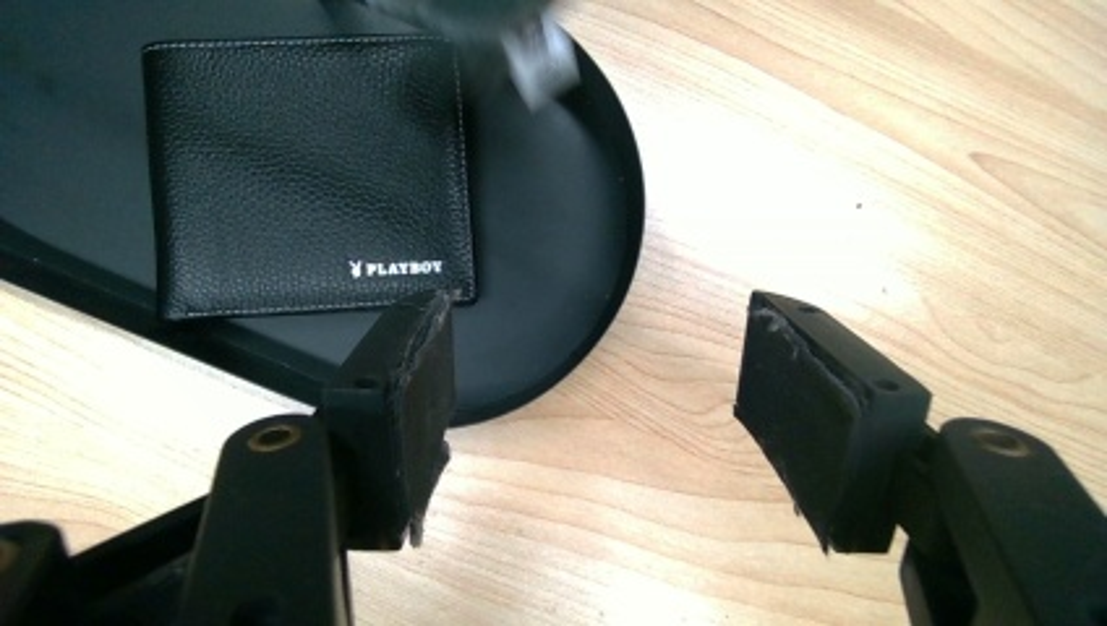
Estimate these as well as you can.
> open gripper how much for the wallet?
11.0 centimeters.
